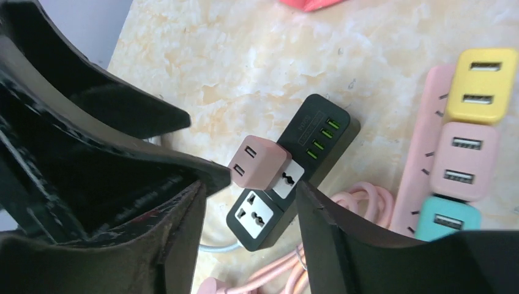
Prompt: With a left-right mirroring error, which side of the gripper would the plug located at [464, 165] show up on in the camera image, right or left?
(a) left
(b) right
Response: a

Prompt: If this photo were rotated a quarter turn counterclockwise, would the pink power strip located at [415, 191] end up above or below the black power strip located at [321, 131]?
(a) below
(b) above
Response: b

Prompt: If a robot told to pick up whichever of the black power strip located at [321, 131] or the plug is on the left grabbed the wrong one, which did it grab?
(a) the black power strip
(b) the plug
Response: b

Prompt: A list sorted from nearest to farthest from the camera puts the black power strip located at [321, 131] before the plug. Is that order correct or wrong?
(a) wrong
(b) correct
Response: a

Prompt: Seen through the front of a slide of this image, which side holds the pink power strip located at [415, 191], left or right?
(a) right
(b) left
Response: a

